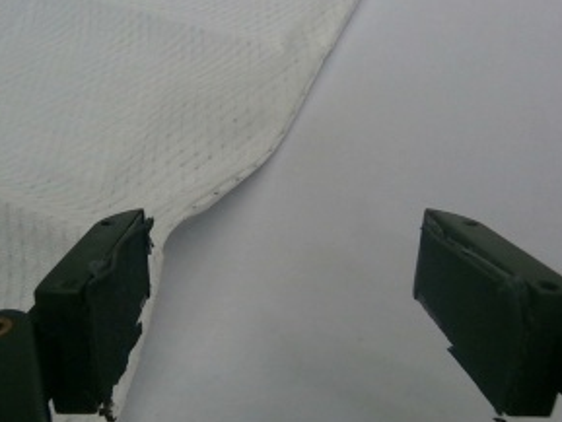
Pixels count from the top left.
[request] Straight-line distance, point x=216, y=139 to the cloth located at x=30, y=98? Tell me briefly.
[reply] roughly 4.3 in
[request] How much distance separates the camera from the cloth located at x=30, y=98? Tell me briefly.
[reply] About 8.6 in.
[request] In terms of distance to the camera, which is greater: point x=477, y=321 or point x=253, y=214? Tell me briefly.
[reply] Point x=253, y=214, by depth.
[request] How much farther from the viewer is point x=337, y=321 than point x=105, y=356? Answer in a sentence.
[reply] It's 3.5 in farther away.
